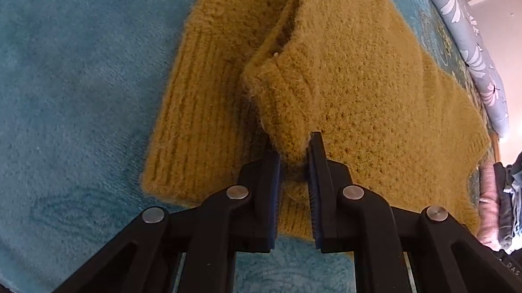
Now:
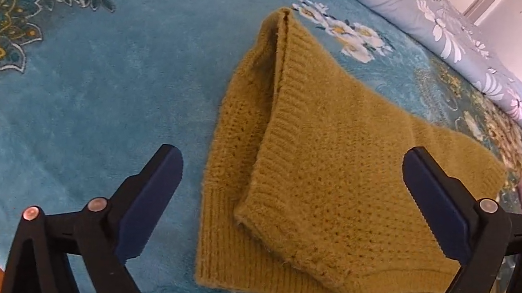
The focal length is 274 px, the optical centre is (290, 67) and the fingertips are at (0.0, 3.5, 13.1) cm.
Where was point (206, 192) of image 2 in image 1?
[190, 35]
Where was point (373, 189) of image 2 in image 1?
[389, 106]
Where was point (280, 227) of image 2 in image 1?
[307, 122]
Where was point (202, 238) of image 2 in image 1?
[167, 107]
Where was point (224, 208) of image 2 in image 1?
[212, 66]
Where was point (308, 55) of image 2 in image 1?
out of view
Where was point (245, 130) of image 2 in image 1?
out of view
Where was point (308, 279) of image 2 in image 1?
[304, 207]
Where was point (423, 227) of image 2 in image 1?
[424, 172]
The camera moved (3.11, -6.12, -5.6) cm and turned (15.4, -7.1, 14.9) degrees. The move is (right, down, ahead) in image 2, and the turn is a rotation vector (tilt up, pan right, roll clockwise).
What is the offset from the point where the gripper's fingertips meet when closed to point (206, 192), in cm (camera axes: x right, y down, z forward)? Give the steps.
Same point in image 1: (190, 35)
Lens distortion: too large to triangulate
Depth: about 17.0 cm
Right of the camera: about -5.8 cm
Down from the camera: about 8.7 cm
Offset = (right, down, depth) - fingertips = (-5.8, 8.7, 17.0) - (0.0, 3.5, 13.1) = (-5.8, 5.2, 3.9) cm
Would the fingertips close on that exact spot? no
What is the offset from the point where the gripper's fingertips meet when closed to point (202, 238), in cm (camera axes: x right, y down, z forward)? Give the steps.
Same point in image 1: (167, 107)
Lens distortion: too large to triangulate
Depth: about 14.5 cm
Right of the camera: about -5.7 cm
Down from the camera: about 11.0 cm
Offset = (right, down, depth) - fingertips = (-5.7, 11.0, 14.5) - (0.0, 3.5, 13.1) = (-5.7, 7.5, 1.4) cm
Would the fingertips close on that exact spot? no
